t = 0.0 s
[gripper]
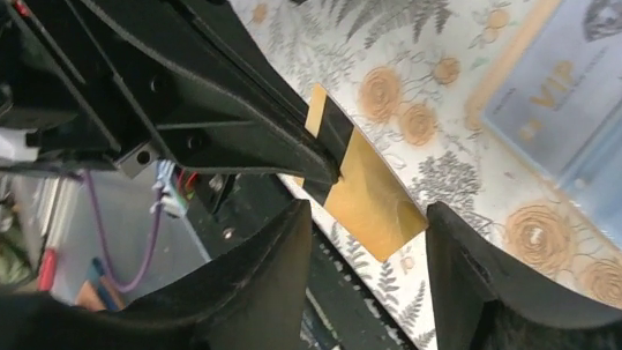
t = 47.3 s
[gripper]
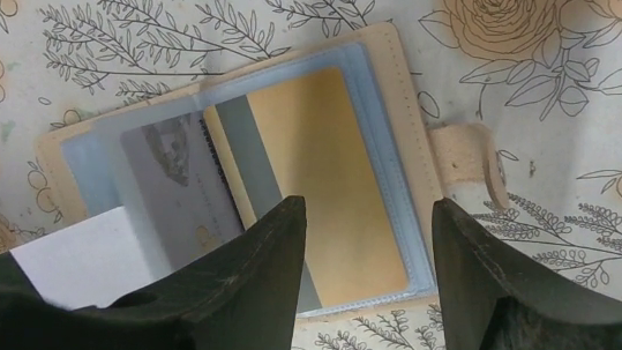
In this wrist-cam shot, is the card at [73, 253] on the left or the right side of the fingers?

Going by the photo, left.

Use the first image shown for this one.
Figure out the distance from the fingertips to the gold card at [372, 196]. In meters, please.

About 0.031 m straight-line.

